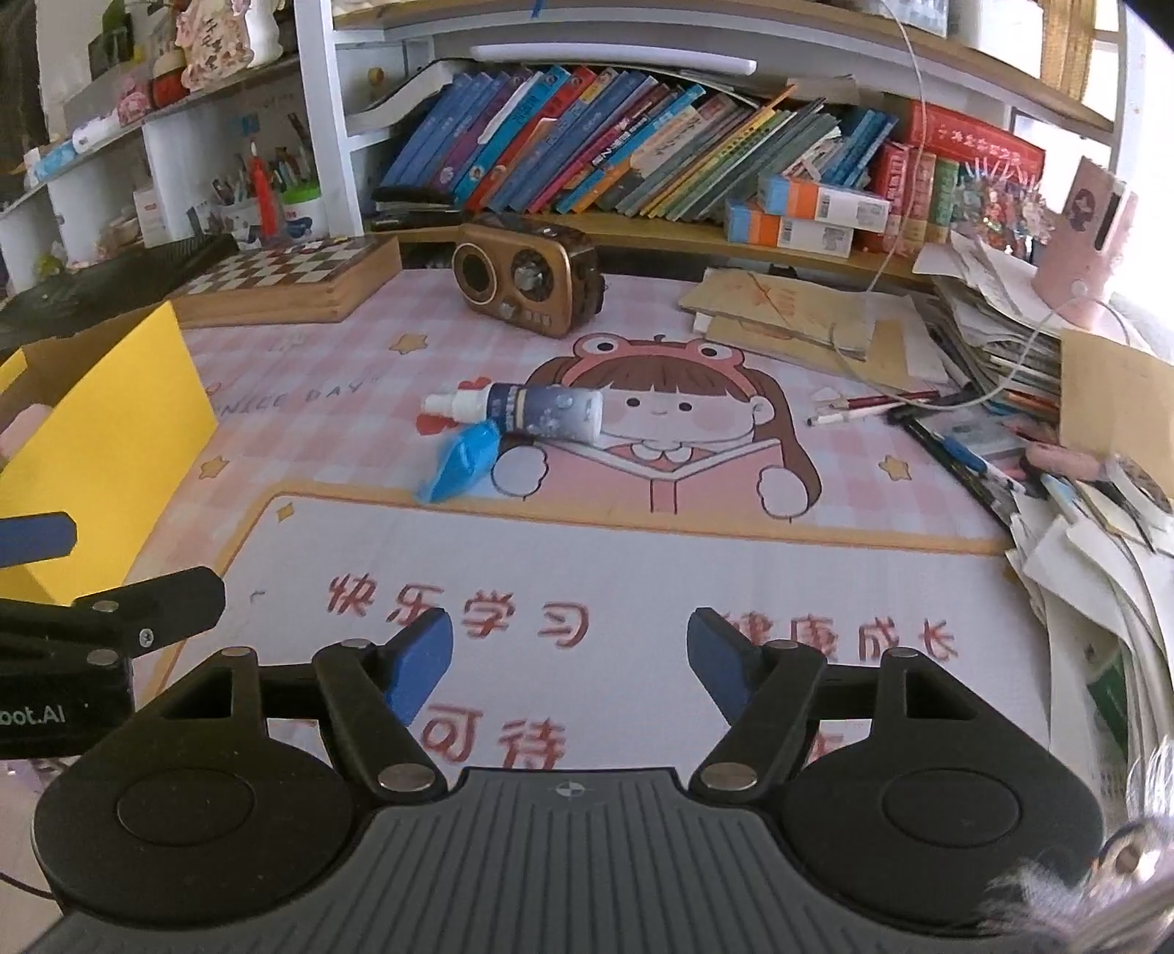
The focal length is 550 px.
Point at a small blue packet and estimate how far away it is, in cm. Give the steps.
Location: (459, 461)
Edge pixels: (433, 503), (496, 424)
Span in pixels = √((496 − 433)² + (503 − 424)²) = 101 px
Real span ≈ 5.9 cm
Distance = focal length × real span ÷ span in pixels = 550 × 5.9 ÷ 101 = 32.1 cm
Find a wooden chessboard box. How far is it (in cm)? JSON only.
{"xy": [294, 283], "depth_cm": 48.3}
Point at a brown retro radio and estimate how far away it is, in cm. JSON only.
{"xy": [527, 277], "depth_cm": 41.9}
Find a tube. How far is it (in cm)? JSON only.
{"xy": [547, 413], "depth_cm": 33.5}
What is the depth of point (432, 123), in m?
0.557
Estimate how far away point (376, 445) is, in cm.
35.7
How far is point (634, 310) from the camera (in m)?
0.497
